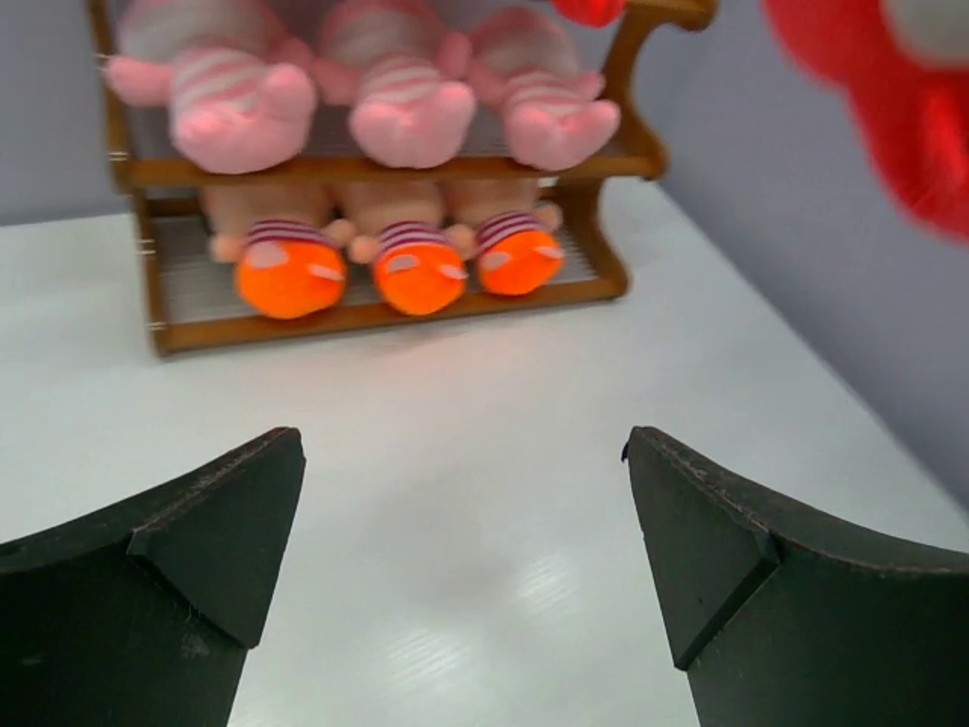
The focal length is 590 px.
the pink striped toy located at column 220, row 61 side relative to gripper (left/right) = left
approach-axis distance from fingertips to the pink striped toy located at column 220, row 61 (centimetres) = 33.7
